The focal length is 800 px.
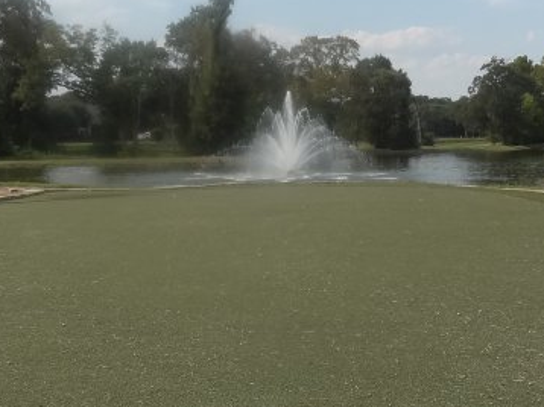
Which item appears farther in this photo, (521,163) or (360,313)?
(521,163)

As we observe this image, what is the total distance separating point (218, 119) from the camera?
193 feet

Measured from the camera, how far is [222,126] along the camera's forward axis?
5924 cm

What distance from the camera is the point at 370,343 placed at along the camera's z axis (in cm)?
484

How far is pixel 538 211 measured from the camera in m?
12.6

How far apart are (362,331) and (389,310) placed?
25.8 inches

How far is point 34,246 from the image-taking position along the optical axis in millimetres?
9297

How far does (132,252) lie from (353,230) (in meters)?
3.15

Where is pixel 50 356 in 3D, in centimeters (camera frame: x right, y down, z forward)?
(-131, 90, 463)

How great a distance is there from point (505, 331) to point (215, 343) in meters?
1.86

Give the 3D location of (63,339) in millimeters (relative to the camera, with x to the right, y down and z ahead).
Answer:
(-1333, 868, 5004)

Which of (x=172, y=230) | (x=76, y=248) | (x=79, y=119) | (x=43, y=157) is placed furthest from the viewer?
(x=79, y=119)

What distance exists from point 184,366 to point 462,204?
399 inches

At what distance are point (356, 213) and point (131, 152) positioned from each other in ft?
169

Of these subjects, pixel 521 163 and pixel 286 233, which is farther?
pixel 521 163

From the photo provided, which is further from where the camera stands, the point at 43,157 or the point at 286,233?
the point at 43,157

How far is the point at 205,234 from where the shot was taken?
10.2 meters

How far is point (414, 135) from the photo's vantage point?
7859 centimetres

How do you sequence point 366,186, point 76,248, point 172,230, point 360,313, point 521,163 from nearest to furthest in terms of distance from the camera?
point 360,313 → point 76,248 → point 172,230 → point 366,186 → point 521,163

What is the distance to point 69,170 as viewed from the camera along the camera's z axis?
39.6 meters

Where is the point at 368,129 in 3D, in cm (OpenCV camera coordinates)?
(893, -673, 7542)

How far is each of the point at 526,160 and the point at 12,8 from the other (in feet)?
116

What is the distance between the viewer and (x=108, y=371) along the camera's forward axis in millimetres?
4308
